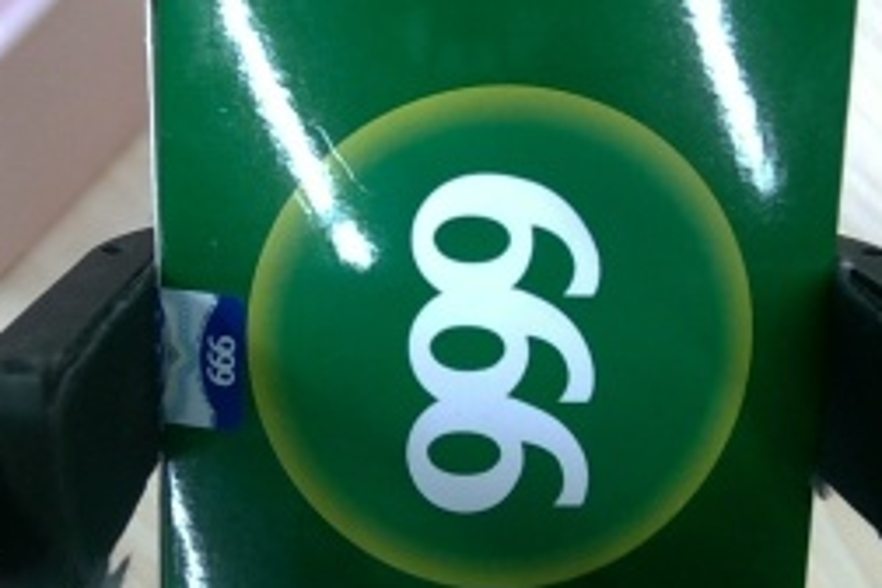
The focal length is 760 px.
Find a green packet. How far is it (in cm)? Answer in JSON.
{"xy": [498, 131], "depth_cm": 7.3}
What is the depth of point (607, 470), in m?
0.076
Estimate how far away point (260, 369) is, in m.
0.076
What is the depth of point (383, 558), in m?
0.077
